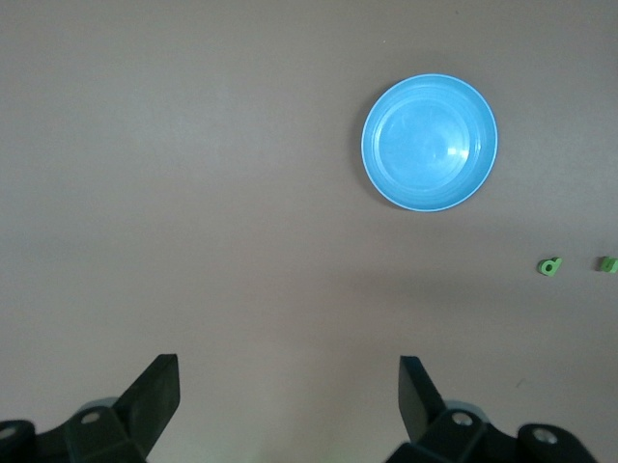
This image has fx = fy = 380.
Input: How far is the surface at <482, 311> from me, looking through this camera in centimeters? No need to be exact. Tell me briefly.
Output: Looks like 61 centimeters.
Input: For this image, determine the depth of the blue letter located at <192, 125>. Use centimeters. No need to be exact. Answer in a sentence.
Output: The camera can't see the blue letter from here.
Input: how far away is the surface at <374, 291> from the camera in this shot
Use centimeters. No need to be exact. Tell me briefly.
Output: Somewhere near 62 centimeters.
